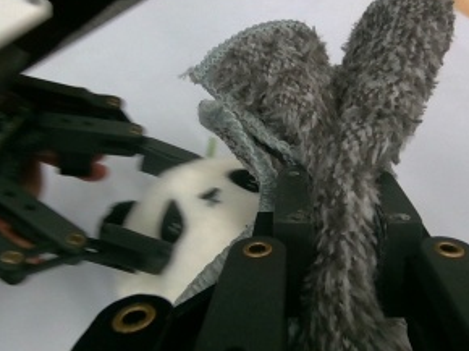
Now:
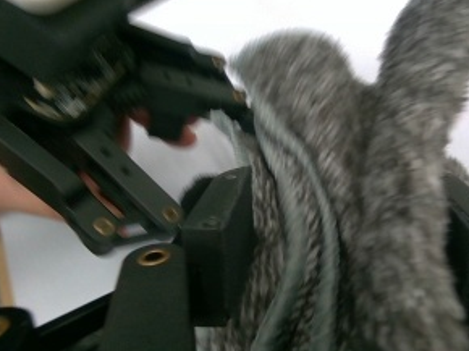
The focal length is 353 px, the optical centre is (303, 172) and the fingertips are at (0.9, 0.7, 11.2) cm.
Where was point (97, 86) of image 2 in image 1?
out of view
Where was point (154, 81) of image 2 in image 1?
[53, 125]
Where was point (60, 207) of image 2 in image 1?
out of view
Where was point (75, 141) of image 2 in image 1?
out of view
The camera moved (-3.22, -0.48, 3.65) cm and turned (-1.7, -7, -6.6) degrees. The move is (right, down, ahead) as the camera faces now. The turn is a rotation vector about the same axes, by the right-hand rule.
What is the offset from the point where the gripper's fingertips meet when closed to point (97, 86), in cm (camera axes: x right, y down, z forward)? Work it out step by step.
Same point in image 1: out of view, so can't triangulate
Estimated depth ≈ 14.1 cm
Right of the camera = (x - centre x) × depth / focal length = (97 - 303) × 14.1 / 353 = -8.2 cm
Down from the camera = (y - centre y) × depth / focal length = (86 - 172) × 14.1 / 353 = -3.4 cm
From the fingertips = (right, down, depth) - fingertips = (-8.2, -3.4, 14.1) - (0.9, 0.7, 11.2) = (-9.1, -4.1, 2.9) cm
Is that point where the fingertips would close? no
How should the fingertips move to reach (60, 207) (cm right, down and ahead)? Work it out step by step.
Same point in image 1: out of view, so can't triangulate
Estimated depth ≈ 12.2 cm
Right of the camera = (x - centre x) × depth / focal length = (60 - 303) × 12.2 / 353 = -8.4 cm
Down from the camera = (y - centre y) × depth / focal length = (207 - 172) × 12.2 / 353 = 1.2 cm
From the fingertips = (right, down, depth) - fingertips = (-8.4, 1.2, 12.2) - (0.9, 0.7, 11.2) = (-9.3, 0.5, 1.0) cm
Is that point where the fingertips would close? no
